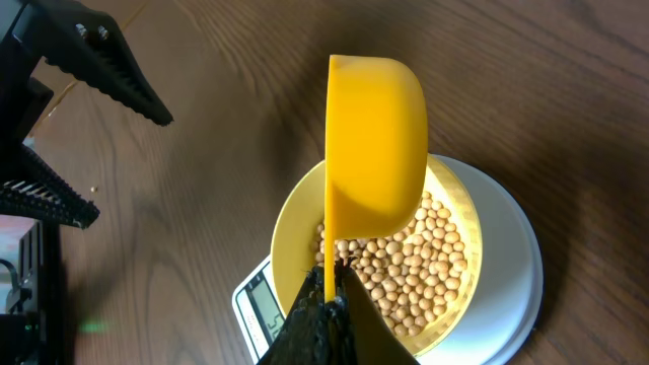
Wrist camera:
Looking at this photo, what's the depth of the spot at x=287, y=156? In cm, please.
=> 33.3
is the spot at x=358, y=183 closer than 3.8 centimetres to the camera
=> No
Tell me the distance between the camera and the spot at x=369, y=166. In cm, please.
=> 8.8
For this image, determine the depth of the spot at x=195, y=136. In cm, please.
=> 42.9
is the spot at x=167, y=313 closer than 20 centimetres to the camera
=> No
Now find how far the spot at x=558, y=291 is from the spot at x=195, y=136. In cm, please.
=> 40.5
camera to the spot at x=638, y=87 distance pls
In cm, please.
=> 21.2
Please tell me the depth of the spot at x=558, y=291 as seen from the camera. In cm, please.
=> 19.3
